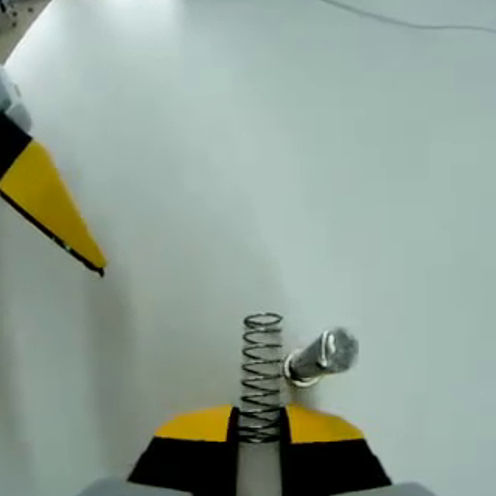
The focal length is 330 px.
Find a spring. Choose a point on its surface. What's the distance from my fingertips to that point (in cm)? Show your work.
Where the fingertips would meet: at (270, 402), depth ~ 12.5 cm
Spring: at (260, 409), depth ~ 12.3 cm
Forward = object depth - fingertip depth = 12.3 - 12.5 = -0.2 cm
Right of the fingertips ~ -0.4 cm
Down from the fingertips ~ 0.2 cm
Total distance = sqrt(forward**2 + right**2 + down**2) = sqrt((-0.2)**2 + (-0.4)**2 + 0.2**2) = 0.5 cm
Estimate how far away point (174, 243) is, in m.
0.153
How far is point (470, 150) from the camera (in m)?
0.190
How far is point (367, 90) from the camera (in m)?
0.208
